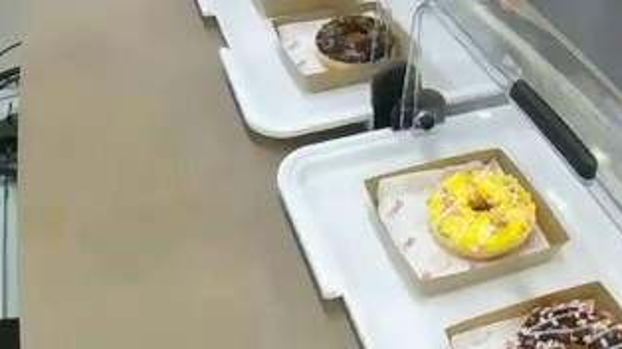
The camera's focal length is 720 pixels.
If a tool sweeps the yellow donut at x=480, y=209 rightward in the camera image, does the yellow donut at x=480, y=209 get closer to the sprinkled chocolate donut at x=357, y=40?
Answer:
no
Cropping away the lower part of the picture bit by bit, which of the sprinkled chocolate donut at x=357, y=40 or the yellow donut at x=480, y=209 is the last to remain?
Answer:
the sprinkled chocolate donut
Going sideways from the right border of the picture to the yellow donut at x=480, y=209, would the path cross the sprinkled chocolate donut at x=357, y=40's horizontal position?
Answer:
no
